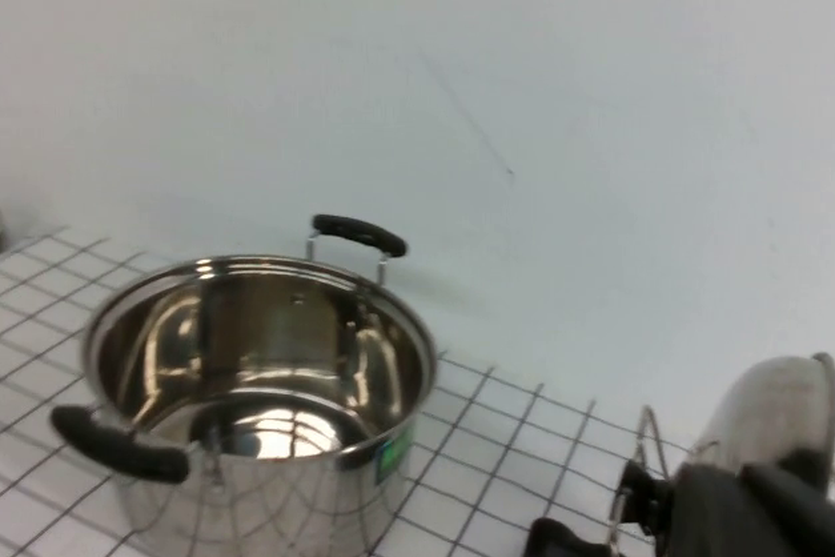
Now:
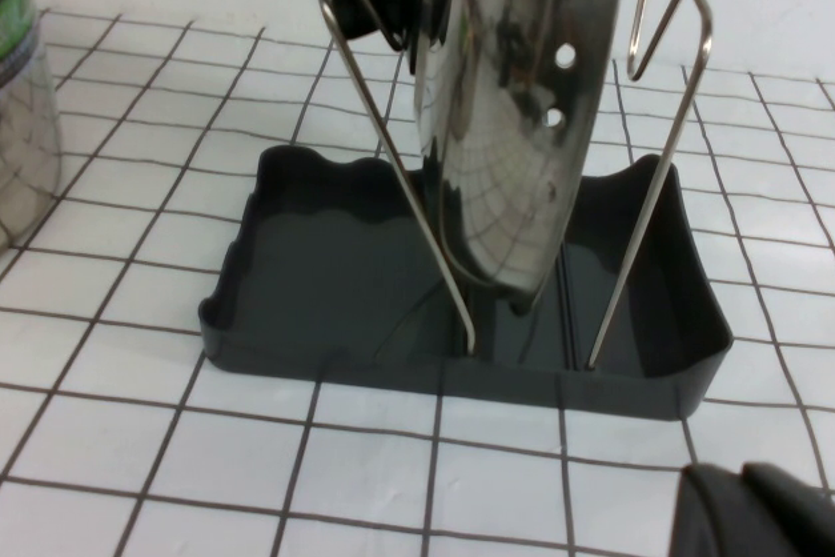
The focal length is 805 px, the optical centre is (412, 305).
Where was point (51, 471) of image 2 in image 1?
out of view
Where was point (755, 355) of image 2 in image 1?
out of view
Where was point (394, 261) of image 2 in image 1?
out of view
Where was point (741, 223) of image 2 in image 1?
out of view
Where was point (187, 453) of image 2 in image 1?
out of view
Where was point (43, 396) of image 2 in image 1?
out of view
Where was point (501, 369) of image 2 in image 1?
out of view
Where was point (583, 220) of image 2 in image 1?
out of view
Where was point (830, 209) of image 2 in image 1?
out of view
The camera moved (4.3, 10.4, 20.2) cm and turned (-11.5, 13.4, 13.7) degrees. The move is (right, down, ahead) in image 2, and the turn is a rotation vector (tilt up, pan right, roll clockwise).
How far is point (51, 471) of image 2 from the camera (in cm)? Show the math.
Match in image 1: out of view, so can't triangulate
Estimated depth ~ 28.5 cm
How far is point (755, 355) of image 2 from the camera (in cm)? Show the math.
Match in image 1: out of view, so can't triangulate
Estimated depth ~ 36.1 cm
